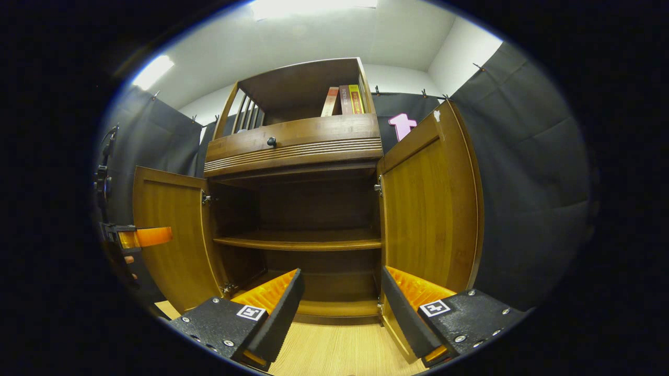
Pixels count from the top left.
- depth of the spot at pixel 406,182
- ~0.246 m
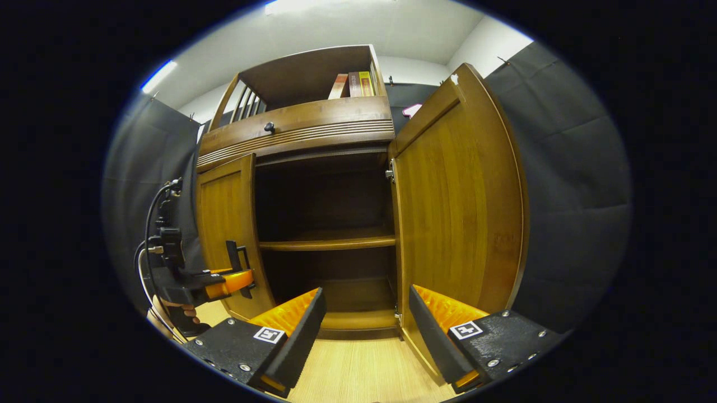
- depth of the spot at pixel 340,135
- ~0.347 m
